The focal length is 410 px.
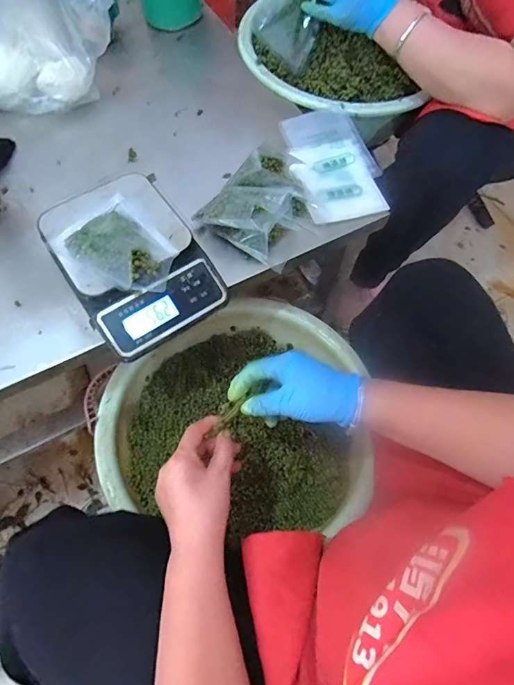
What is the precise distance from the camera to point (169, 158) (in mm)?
607

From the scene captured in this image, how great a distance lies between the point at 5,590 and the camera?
34.6 centimetres

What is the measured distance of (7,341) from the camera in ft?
1.547

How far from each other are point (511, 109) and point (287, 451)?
1.985ft

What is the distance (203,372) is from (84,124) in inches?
17.01

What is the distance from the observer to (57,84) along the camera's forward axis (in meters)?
0.611

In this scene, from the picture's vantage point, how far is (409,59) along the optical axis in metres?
0.595

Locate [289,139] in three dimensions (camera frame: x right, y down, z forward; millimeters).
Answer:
(49, -300, 601)

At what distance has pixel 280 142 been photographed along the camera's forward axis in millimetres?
604

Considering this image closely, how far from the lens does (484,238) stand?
3.658 ft

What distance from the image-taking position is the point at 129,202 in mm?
488

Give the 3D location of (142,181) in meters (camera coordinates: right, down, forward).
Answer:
(-0.144, -0.202, 0.511)

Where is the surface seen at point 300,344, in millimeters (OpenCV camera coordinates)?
(70, 4, 654)

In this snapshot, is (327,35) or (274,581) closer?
(274,581)

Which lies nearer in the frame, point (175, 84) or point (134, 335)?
point (134, 335)

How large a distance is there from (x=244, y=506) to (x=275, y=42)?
0.682m

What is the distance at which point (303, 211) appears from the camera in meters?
0.548

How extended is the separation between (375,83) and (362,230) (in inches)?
11.04

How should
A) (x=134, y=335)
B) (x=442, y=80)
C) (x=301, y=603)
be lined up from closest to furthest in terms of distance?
1. (x=301, y=603)
2. (x=134, y=335)
3. (x=442, y=80)

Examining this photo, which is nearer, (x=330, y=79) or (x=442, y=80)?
(x=442, y=80)

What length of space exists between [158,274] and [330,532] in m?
0.381

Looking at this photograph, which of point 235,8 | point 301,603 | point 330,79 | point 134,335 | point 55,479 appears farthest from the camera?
point 235,8

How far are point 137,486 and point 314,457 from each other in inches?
9.62
